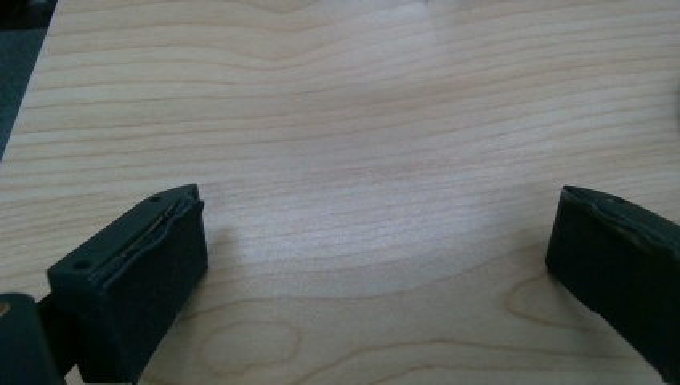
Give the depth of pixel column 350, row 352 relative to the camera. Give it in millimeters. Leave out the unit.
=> 93
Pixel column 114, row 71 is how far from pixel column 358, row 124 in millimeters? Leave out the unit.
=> 98
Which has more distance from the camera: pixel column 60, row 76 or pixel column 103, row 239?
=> pixel column 60, row 76
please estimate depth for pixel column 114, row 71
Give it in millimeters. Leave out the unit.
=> 135
